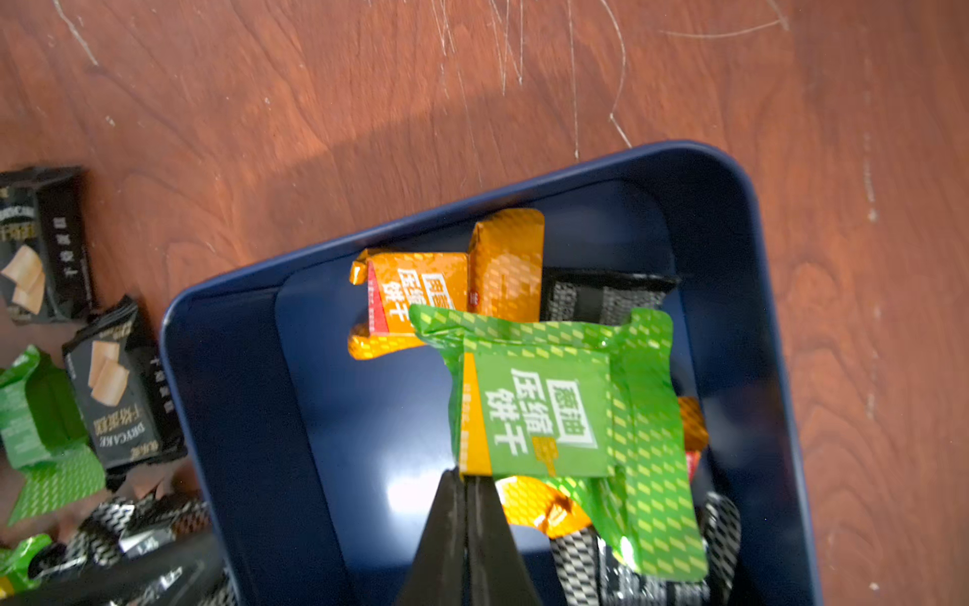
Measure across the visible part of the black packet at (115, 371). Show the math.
Physical size ≈ 7.8 cm
Edges: (96, 318), (148, 461)
Apparent size = √((148 - 96)² + (461 - 318)²) = 152 px
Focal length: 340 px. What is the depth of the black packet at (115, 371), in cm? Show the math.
Depth = focal length × physical size / apparent size = 340 × 7.8 / 152 = 17.4 cm
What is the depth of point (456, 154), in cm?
15.3
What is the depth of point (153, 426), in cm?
17.5
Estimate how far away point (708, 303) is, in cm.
12.4
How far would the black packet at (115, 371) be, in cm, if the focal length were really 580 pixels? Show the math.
Depth = focal length × physical size / apparent size = 580 × 7.8 / 152 = 29.8 cm
